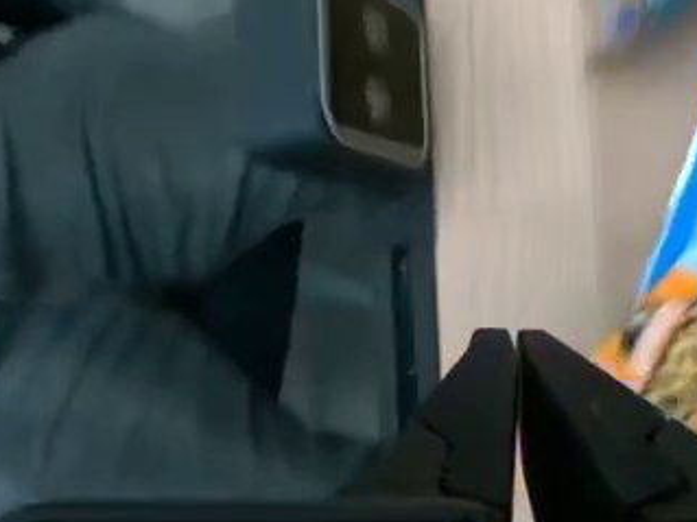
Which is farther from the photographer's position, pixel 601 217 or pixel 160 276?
pixel 160 276

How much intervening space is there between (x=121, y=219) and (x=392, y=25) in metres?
0.454

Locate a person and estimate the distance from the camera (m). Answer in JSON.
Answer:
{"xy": [71, 276], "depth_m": 0.597}

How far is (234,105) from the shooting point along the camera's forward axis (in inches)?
6.47

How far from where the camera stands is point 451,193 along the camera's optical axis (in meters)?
0.193

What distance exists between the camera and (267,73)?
161mm

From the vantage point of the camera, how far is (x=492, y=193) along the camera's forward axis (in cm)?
18.7

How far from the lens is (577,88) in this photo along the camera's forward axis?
0.176 metres

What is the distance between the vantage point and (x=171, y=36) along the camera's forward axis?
1.917 feet

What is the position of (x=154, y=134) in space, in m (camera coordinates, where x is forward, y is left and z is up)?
(0.576, 0.150, 0.100)

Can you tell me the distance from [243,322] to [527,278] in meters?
0.451

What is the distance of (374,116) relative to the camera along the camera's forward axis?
0.551 feet

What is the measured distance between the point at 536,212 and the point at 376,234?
0.156ft

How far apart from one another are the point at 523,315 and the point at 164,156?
0.449 metres

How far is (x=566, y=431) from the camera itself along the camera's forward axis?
72 millimetres

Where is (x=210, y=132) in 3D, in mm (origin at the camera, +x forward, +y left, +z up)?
(564, 105, 101)

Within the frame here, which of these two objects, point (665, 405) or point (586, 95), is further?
point (586, 95)

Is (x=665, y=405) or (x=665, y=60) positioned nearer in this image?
(x=665, y=405)
